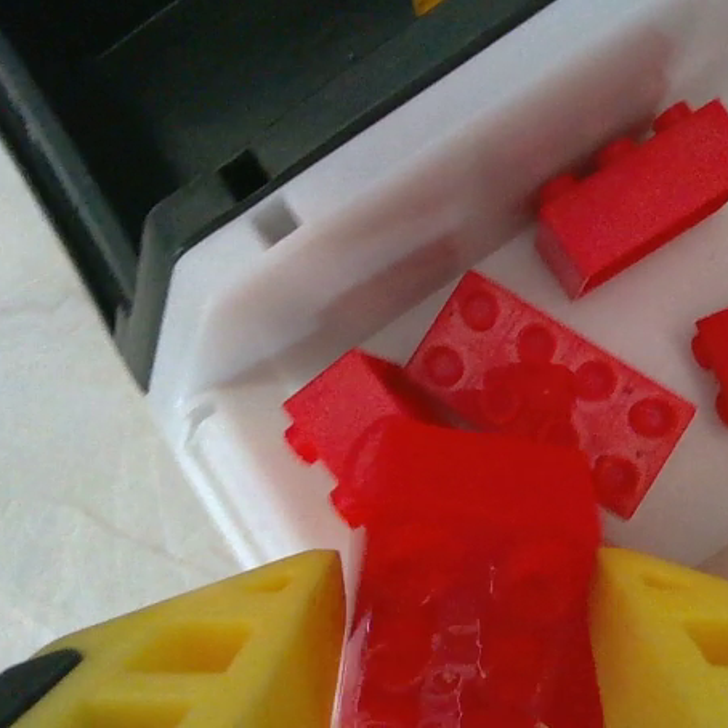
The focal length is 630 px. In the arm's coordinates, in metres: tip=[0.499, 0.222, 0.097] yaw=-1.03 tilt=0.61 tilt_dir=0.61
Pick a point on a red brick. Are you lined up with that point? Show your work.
Red brick: pixel (467, 520)
Spot straight below the gripper: (466, 582)
Error right in the image ≈ 0.000 m
Error up in the image ≈ 0.009 m
Image right, in the arm's axes = (cos(yaw), sin(yaw)) = (cos(-1.03), sin(-1.03)) = (0.515, -0.857)
Image up, in the arm's axes = (-sin(yaw), cos(yaw)) = (0.857, 0.515)
Move = error right · image right + error up · image up = 0.000 · (0.515, -0.857) + 0.009 · (0.857, 0.515) = (0.008, 0.005) m
Goal = tip + move = (0.499, 0.222) + (0.008, 0.005) = (0.507, 0.227) m
Distance to move = √(0.008² + 0.005²) = 0.009 m
Lined up (within 0.02 m)? 0.009 < 0.02, so yes
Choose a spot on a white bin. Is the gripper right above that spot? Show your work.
White bin: pixel (335, 263)
Spot straight below the gripper: (466, 582)
Error right in the image ≈ -0.025 m
Error up in the image ≈ 0.054 m
Image right, in the arm's axes = (cos(yaw), sin(yaw)) = (cos(-1.03), sin(-1.03)) = (0.515, -0.857)
Image up, in the arm's axes = (-sin(yaw), cos(yaw)) = (0.857, 0.515)
Move = error right · image right + error up · image up = -0.025 · (0.515, -0.857) + 0.054 · (0.857, 0.515) = (0.033, 0.049) m
Goal = tip + move = (0.499, 0.222) + (0.033, 0.049) = (0.532, 0.271) m
Distance to move = √(0.033² + 0.049²) = 0.059 m
Lined up (within 0.02 m)? 0.059 ≥ 0.02, so no
